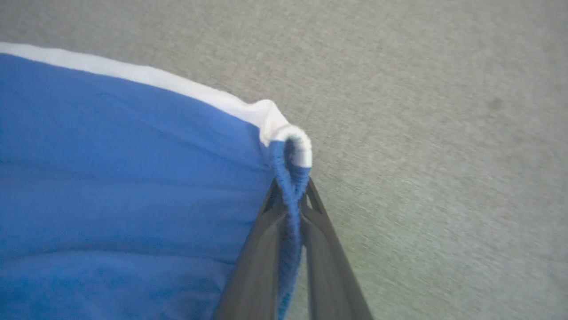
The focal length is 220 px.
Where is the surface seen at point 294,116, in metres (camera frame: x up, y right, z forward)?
(0.024, 0.006, 0.123)

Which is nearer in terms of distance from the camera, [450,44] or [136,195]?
[136,195]

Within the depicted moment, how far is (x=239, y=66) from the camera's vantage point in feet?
0.42

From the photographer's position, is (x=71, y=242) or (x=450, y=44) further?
(x=450, y=44)

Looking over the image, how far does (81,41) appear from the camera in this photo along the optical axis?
5.10 inches

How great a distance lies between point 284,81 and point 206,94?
0.04 meters

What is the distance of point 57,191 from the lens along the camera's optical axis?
0.11 m

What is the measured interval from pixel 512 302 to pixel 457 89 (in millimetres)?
121

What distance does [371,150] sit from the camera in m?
0.12

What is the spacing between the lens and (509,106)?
0.417ft

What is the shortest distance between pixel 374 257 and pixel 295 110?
0.09 meters

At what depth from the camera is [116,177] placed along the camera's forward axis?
112 mm

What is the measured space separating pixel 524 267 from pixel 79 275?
228 mm

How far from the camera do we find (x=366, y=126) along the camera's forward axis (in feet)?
0.40

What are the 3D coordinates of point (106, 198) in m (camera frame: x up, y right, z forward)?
(-0.020, -0.091, 0.109)

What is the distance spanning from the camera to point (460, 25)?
137mm

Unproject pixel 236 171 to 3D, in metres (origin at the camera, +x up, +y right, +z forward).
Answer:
(-0.006, -0.025, 0.115)

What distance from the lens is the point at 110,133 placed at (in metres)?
0.12

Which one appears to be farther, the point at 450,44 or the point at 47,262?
the point at 450,44

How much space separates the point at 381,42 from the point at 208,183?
130 mm

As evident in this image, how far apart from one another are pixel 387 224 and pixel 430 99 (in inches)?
3.01
